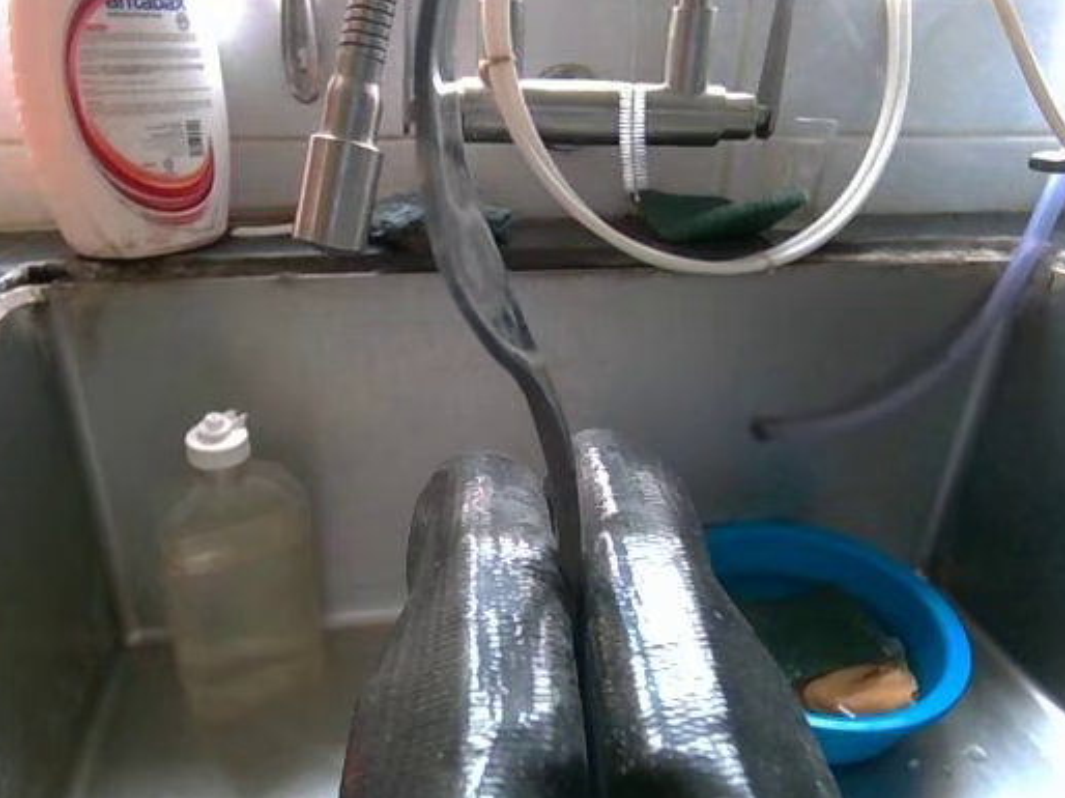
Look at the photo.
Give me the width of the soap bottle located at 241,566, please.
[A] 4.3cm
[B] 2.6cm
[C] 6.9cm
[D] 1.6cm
C
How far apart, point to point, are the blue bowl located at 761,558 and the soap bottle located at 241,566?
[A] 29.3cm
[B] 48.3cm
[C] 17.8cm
A
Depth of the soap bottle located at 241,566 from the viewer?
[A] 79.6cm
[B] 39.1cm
B
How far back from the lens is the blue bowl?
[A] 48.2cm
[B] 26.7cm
A
